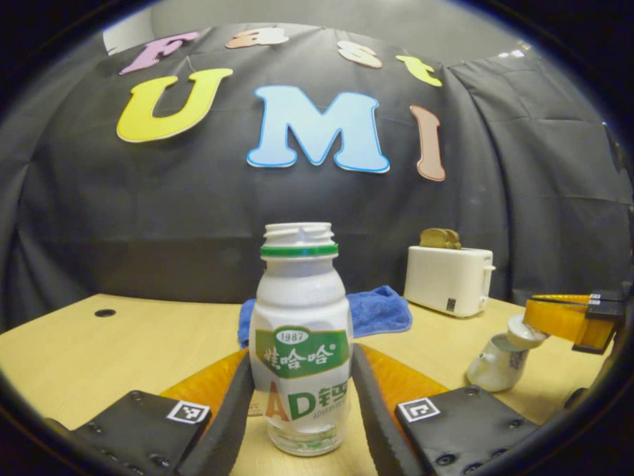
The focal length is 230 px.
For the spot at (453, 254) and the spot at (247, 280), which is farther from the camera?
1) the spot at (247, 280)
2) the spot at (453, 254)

1) the spot at (247, 280)

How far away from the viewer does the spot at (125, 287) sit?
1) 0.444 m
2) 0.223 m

1) 0.444 m

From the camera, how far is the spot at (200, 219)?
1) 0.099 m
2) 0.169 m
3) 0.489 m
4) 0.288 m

3) 0.489 m

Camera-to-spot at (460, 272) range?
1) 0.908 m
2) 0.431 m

2) 0.431 m

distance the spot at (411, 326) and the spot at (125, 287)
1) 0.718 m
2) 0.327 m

1) 0.718 m

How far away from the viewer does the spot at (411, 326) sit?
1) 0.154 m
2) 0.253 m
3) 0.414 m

3) 0.414 m

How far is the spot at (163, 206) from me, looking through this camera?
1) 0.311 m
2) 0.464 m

2) 0.464 m

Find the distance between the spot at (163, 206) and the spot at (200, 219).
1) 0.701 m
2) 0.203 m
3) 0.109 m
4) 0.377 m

3) 0.109 m

